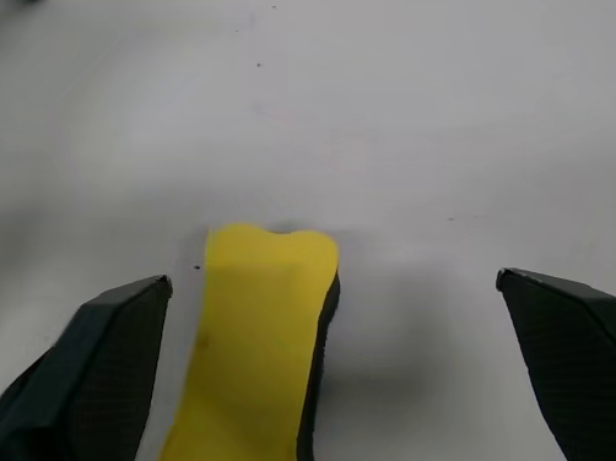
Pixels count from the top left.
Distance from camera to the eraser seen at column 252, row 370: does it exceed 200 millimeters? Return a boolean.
False

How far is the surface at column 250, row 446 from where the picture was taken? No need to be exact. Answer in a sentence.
The surface at column 250, row 446 is at a depth of 98 millimeters.

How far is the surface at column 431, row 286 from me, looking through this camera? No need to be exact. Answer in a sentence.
Along the camera's viewing axis, the surface at column 431, row 286 is 131 millimeters out.

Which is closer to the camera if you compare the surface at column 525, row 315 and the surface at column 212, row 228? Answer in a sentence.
In the depth comparison of the surface at column 525, row 315 and the surface at column 212, row 228, the closer one is the surface at column 525, row 315.

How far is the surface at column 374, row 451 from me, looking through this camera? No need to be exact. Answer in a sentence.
In camera coordinates, the surface at column 374, row 451 has a depth of 111 millimeters.

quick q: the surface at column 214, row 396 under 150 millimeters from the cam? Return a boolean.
True

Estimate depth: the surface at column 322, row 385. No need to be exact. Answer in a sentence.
The estimated depth of the surface at column 322, row 385 from the camera is 122 millimeters.

